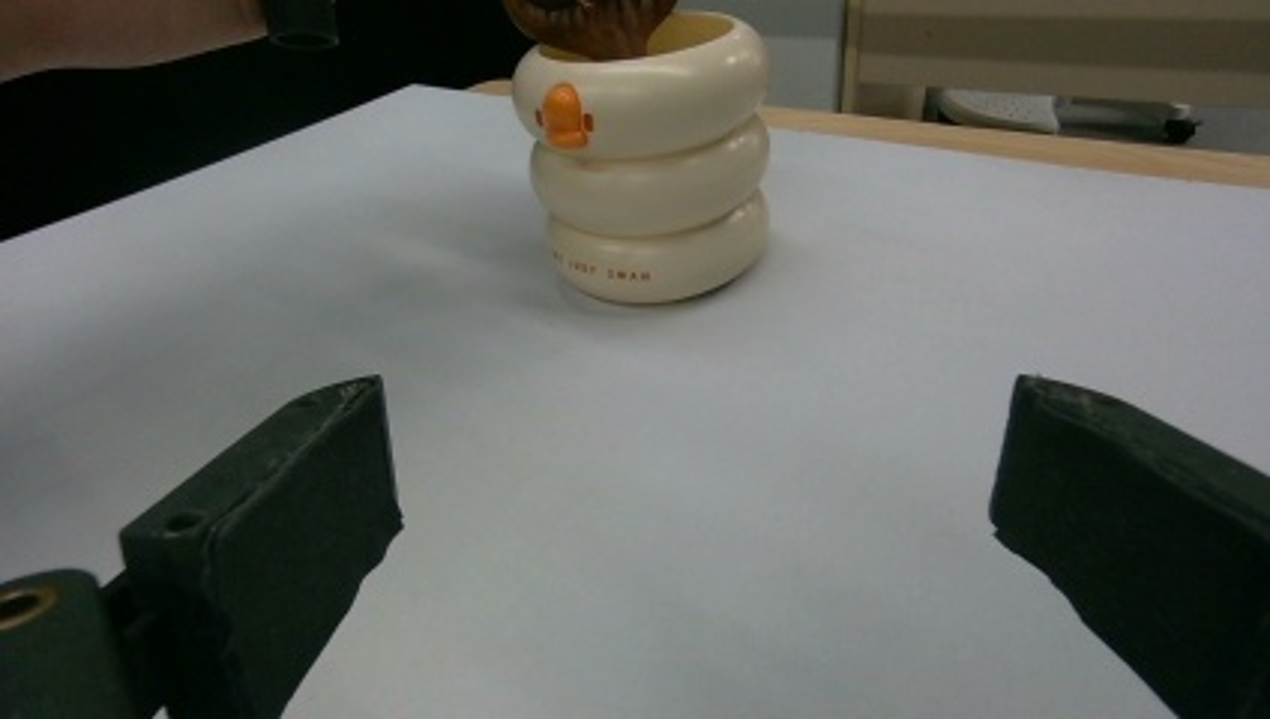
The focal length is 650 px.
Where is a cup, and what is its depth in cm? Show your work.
Location: (645, 166)
Edges: (635, 58), (690, 298)
Size in pixels = sqrt((690 - 635)^2 + (298 - 58)^2) = 246 px
Physical size ≈ 9.5 cm
Depth = focal length * physical size / size in pixels = 650 * 9.5 / 246 = 25.1 cm
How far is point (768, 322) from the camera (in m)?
0.27
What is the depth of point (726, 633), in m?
0.16
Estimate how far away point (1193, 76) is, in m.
1.08
